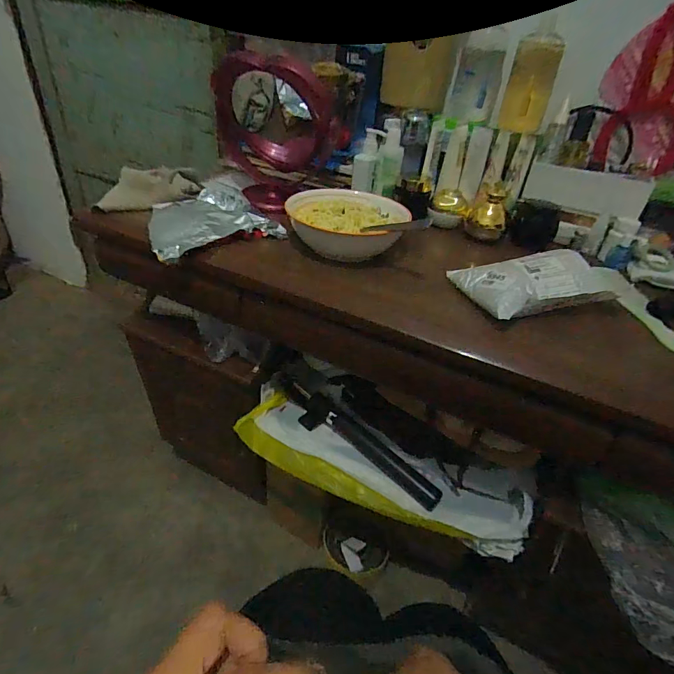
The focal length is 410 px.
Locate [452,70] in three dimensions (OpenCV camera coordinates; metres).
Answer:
(0.204, -0.471, 0.724)

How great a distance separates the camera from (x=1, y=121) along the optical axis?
1699 millimetres

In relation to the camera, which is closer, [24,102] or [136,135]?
[136,135]

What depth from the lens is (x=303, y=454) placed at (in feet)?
2.280

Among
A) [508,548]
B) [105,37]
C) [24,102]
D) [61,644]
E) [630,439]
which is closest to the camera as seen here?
[630,439]

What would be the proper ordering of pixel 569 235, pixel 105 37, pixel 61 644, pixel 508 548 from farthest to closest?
pixel 105 37 → pixel 61 644 → pixel 569 235 → pixel 508 548

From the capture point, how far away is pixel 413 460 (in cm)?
67.9

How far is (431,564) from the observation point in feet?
2.900

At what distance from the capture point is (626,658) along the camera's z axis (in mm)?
666

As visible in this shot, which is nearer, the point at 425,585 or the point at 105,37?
the point at 425,585

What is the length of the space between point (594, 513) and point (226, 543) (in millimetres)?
731

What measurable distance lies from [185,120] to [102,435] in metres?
0.870

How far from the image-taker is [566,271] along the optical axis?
50.0 cm

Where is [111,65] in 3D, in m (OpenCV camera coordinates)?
(-0.622, -0.748, 1.130)

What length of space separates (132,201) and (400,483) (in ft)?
2.022

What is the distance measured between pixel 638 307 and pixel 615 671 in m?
0.618

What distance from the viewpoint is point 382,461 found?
2.254 feet

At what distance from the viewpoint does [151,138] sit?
1192mm

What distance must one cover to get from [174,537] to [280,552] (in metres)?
0.241

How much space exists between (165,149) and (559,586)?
1418mm

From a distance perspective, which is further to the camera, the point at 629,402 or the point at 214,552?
the point at 214,552

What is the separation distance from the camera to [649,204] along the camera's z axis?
66.8 cm

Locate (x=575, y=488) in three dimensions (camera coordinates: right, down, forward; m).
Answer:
(0.319, 0.202, 0.549)
